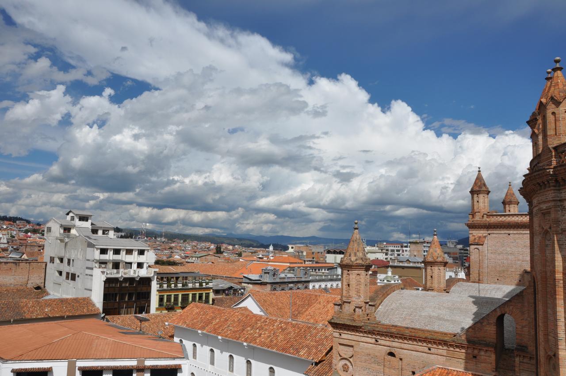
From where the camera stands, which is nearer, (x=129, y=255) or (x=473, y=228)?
(x=473, y=228)

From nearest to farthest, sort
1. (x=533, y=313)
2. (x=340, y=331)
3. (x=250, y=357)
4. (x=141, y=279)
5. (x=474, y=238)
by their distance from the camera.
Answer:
(x=533, y=313)
(x=340, y=331)
(x=250, y=357)
(x=474, y=238)
(x=141, y=279)

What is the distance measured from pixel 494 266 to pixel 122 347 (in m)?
32.4

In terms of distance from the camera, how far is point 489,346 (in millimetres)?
20984

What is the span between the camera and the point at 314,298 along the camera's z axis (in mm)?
46000

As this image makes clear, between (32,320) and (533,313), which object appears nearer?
(533,313)

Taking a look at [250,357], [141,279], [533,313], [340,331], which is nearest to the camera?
[533,313]

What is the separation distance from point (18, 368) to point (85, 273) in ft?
102

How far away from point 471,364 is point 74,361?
24.1m

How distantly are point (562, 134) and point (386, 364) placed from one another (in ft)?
50.3

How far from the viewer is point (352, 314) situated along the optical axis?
25.9 m

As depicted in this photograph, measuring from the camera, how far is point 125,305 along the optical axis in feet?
186

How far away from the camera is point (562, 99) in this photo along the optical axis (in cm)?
1505

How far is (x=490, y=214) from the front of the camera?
41219 mm

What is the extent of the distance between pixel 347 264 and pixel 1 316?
37.4 meters

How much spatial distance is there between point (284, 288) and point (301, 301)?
95.4 ft

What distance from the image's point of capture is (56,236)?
6625 cm

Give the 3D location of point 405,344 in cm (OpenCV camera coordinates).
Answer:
(658, 838, 2364)

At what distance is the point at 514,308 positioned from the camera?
20250 millimetres

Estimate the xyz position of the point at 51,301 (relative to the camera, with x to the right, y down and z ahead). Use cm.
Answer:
(-2551, 1250, 4859)

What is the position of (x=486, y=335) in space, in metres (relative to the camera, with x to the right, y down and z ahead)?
(9.80, 7.12, 21.23)

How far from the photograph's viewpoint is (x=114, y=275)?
56.2 m
